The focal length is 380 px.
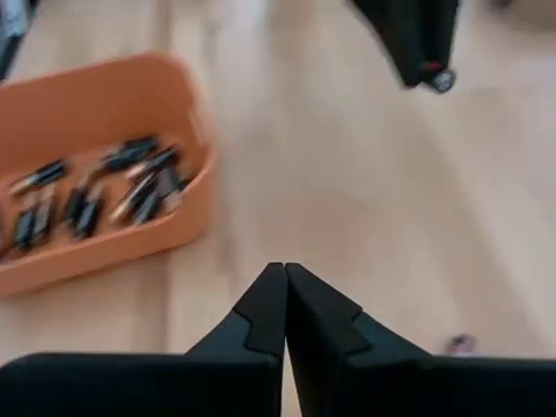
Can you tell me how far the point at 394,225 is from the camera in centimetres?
28.9

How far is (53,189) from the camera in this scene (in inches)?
11.26

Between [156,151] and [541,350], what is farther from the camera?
[156,151]

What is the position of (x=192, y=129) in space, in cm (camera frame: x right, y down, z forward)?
(-7.0, -6.5, 30.1)

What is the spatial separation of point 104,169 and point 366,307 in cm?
22.9

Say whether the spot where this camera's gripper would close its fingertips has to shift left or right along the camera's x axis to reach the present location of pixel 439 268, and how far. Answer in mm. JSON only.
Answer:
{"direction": "right", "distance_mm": 109}

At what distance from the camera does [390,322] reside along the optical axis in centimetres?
24.7

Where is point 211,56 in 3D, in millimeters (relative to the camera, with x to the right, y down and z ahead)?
(-74, -168, 410)

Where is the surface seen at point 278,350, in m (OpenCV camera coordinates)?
(0.000, 0.023, 0.060)

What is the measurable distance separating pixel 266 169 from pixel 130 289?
144mm

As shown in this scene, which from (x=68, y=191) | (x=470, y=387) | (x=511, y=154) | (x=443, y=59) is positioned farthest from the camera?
(x=511, y=154)

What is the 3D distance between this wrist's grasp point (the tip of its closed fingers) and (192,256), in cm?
17.5

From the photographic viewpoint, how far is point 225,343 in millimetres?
60

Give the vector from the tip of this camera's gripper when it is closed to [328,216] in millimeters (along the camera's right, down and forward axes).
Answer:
(35, -13, 183)

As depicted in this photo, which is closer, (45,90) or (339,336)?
(339,336)

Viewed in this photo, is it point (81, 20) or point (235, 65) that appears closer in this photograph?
point (235, 65)

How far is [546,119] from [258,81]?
0.880ft

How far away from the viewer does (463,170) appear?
12.57 inches

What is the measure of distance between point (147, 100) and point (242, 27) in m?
0.208

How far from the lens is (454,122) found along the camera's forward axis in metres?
0.351

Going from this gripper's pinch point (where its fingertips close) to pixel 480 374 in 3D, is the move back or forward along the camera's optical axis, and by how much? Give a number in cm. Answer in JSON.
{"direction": "back", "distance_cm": 7.3}

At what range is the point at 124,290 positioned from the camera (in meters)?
0.256

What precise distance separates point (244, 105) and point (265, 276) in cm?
29.4

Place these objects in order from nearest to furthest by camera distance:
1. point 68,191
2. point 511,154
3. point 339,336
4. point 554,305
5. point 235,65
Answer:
point 339,336 → point 554,305 → point 68,191 → point 511,154 → point 235,65

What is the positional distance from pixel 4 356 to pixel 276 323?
251mm

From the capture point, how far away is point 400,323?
0.246 m

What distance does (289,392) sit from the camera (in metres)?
0.221
